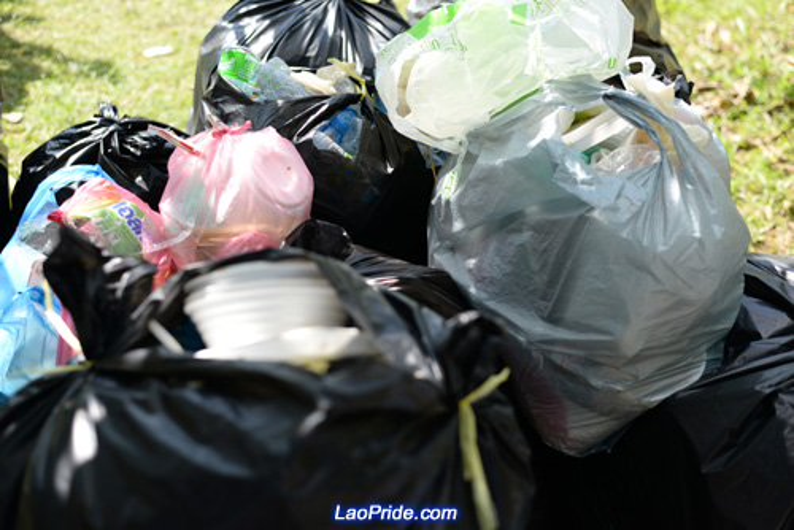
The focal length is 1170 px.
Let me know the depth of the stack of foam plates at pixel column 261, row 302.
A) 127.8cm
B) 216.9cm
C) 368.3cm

A

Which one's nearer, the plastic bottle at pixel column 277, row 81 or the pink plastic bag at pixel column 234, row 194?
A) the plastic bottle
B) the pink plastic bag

B

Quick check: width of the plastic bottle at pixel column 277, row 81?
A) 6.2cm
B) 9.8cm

A

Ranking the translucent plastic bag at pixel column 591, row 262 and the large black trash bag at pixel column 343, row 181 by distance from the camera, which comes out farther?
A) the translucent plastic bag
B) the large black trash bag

B

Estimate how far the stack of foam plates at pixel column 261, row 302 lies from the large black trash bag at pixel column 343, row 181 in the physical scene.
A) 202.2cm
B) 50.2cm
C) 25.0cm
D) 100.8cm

B

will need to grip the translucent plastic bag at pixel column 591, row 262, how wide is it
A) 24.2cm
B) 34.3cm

B

